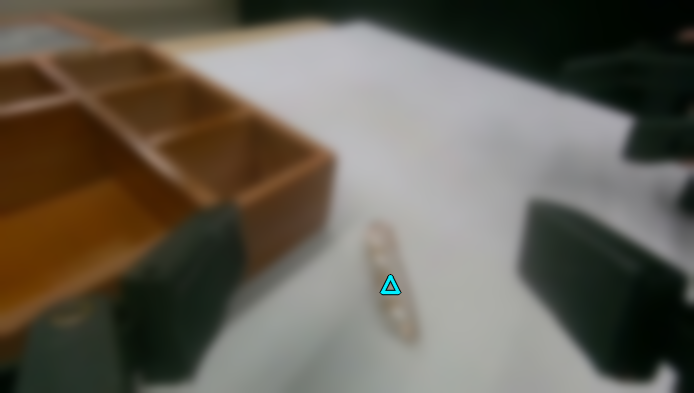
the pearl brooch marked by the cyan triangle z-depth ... 17.8 cm.
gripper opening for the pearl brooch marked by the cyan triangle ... 1.8 cm.
